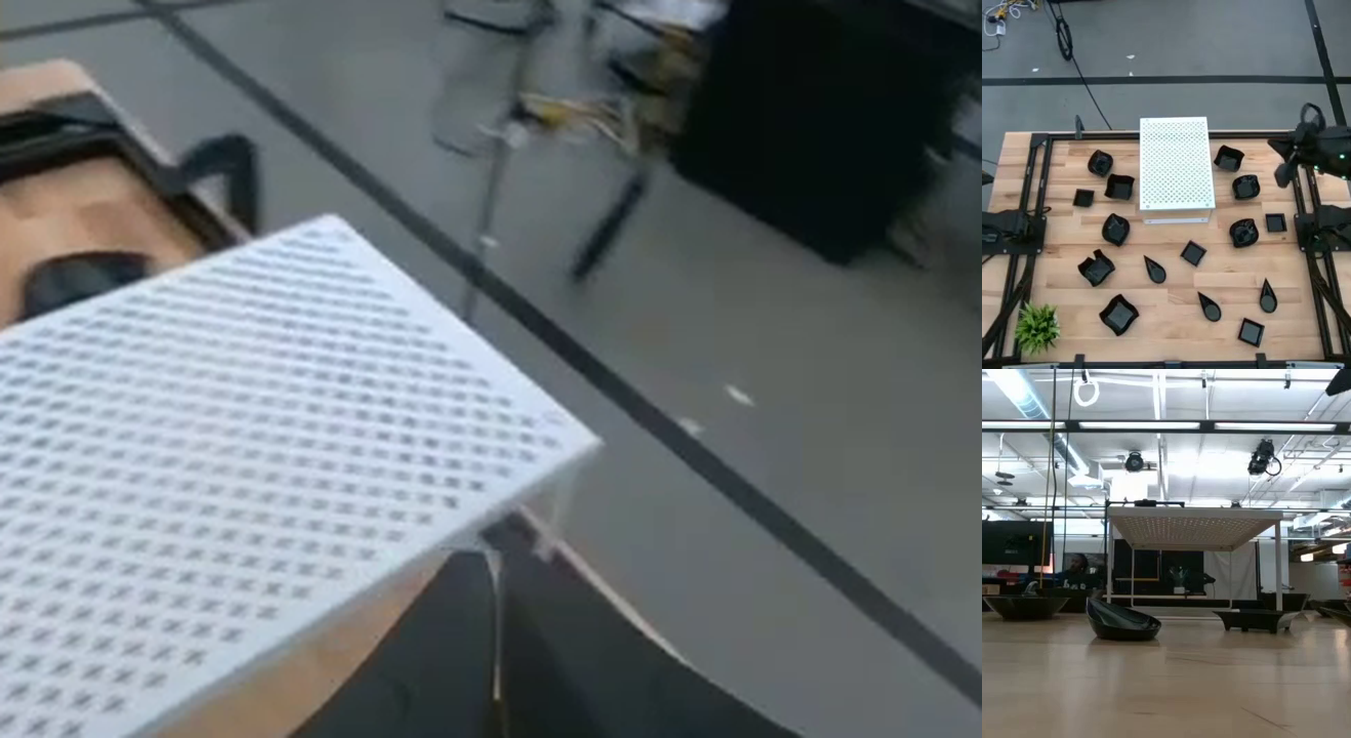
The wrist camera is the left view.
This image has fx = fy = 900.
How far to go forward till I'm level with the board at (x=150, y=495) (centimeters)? 24.3
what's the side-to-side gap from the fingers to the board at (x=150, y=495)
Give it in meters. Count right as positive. -0.120
